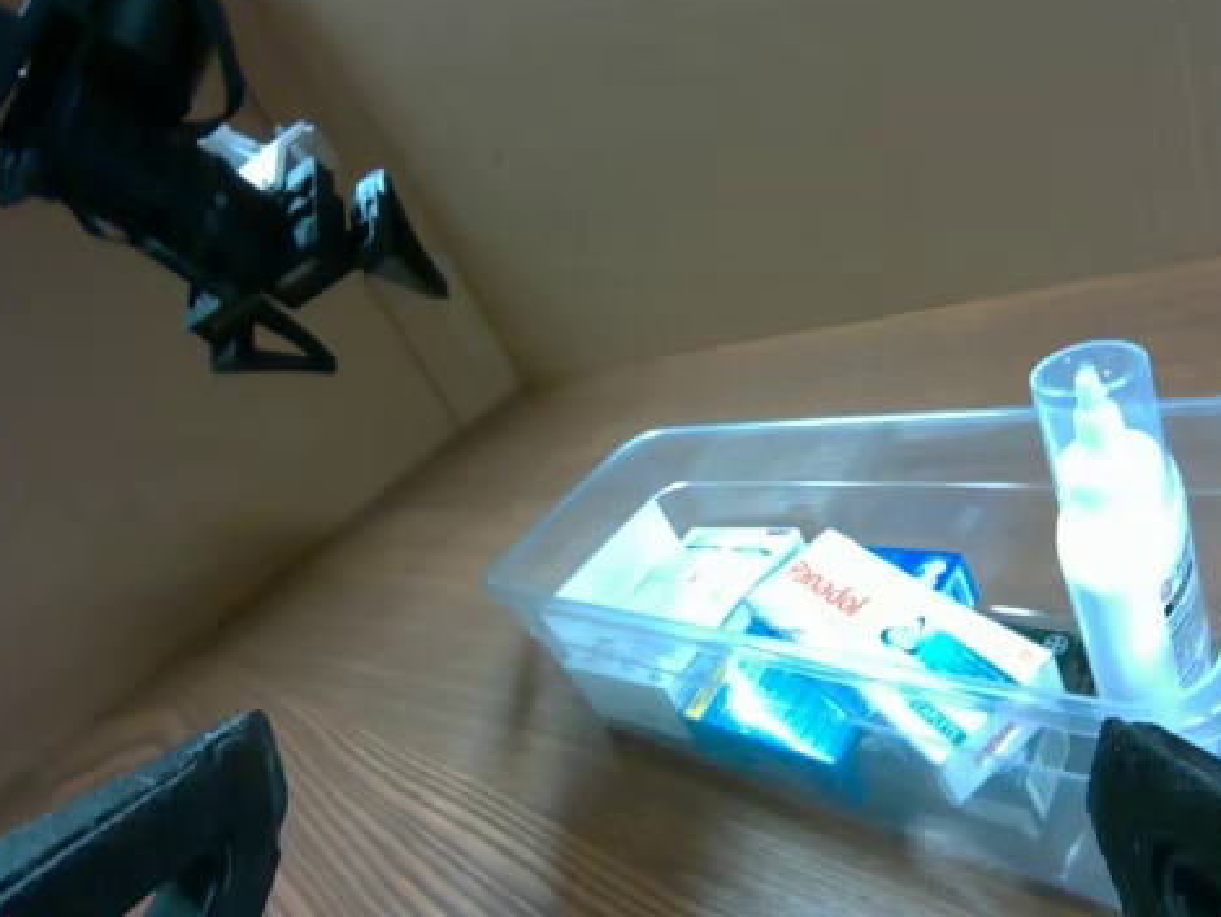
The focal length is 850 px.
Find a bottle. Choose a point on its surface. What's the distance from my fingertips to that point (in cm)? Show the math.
Where the fingertips would meet: at (707, 755), depth ~ 9.5 cm
Bottle: at (1123, 515), depth ~ 22.4 cm
Ahead = object depth - fingertip depth = 22.4 - 9.5 = 12.9 cm
Right of the fingertips ~ 11.1 cm
Down from the fingertips ~ -1.6 cm
Distance = sqrt(ahead**2 + right**2 + down**2) = sqrt(12.9**2 + 11.1**2 + (-1.6)**2) = 17.1 cm
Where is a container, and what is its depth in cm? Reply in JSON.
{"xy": [915, 479], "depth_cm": 36.4}
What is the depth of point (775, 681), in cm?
31.1
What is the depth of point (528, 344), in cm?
108.7
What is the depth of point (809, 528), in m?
0.430
